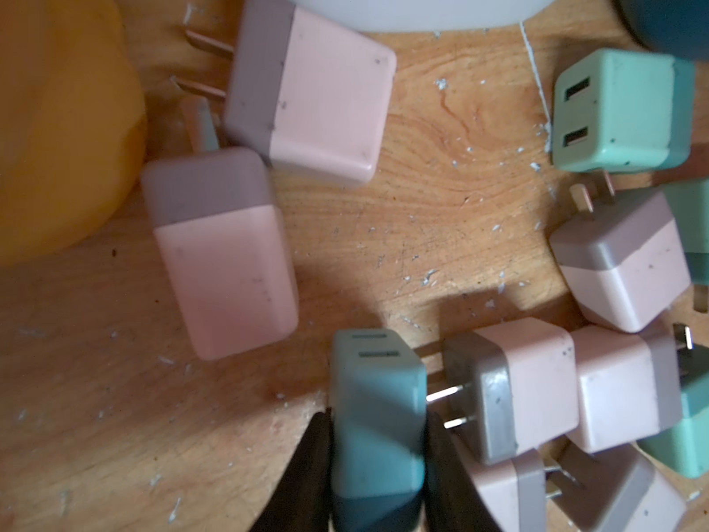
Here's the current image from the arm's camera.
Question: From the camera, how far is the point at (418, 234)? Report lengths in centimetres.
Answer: approx. 12 centimetres

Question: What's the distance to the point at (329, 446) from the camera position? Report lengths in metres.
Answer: approx. 0.08 metres

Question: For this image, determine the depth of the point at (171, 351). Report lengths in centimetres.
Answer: approx. 11 centimetres

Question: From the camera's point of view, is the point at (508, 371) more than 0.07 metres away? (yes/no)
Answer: yes

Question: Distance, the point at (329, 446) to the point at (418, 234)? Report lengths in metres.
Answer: approx. 0.08 metres

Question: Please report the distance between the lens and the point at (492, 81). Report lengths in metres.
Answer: approx. 0.12 metres

